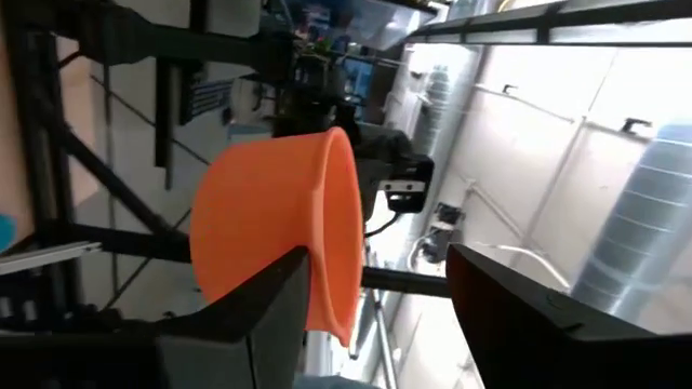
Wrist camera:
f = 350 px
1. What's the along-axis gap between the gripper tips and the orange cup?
Roughly 0.7 inches.
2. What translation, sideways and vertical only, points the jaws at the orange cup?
The offset is 1.4 inches to the left and 0.5 inches up.
